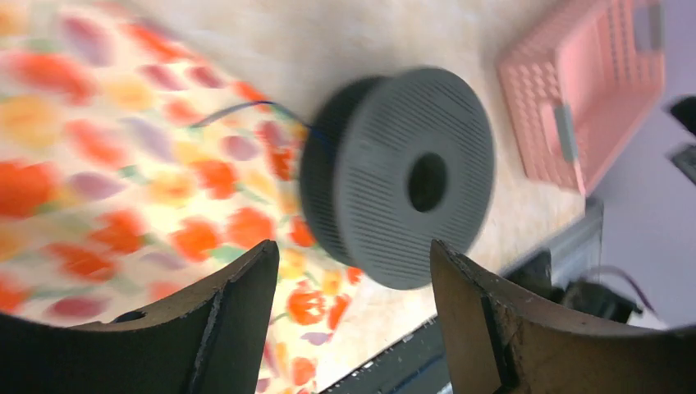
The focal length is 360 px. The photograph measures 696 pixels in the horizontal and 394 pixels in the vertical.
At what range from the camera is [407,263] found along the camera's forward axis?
31.8cm

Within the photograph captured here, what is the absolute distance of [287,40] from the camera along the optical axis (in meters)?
0.293

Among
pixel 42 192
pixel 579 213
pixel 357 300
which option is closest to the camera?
pixel 42 192

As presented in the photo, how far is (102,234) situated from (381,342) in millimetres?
310

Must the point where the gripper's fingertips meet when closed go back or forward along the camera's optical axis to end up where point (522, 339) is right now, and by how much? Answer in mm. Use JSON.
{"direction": "back", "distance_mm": 84}

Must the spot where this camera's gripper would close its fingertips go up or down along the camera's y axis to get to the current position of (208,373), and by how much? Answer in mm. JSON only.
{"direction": "down", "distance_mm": 19}

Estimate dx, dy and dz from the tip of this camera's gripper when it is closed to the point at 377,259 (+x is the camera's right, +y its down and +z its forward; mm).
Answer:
(20, 33, 147)

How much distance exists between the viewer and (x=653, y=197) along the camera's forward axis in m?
0.639

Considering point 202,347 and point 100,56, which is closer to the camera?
point 202,347

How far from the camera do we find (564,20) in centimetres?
44.3

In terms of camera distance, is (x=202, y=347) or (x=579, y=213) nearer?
(x=202, y=347)

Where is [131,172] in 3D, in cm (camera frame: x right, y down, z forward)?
(-15.0, -1.6, 23.8)

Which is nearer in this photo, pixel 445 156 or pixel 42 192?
pixel 42 192

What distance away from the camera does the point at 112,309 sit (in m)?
0.194

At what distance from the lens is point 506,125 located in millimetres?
486

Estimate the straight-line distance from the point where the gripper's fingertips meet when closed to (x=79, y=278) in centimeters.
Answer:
15.7

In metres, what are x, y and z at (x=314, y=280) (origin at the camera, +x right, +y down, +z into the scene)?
(-0.036, 0.076, 0.326)

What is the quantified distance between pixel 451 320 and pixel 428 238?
22.3cm

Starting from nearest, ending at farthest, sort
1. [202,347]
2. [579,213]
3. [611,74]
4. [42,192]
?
[202,347]
[42,192]
[611,74]
[579,213]

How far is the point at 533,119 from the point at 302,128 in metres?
0.314

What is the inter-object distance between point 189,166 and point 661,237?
0.798m

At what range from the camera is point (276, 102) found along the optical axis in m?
0.297

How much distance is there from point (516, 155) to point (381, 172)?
1.032 feet

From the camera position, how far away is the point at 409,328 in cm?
44.3

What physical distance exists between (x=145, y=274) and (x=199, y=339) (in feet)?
0.611

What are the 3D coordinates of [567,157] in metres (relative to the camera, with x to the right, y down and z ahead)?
(0.269, -0.050, 0.443)

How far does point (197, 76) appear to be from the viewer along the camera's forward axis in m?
0.249
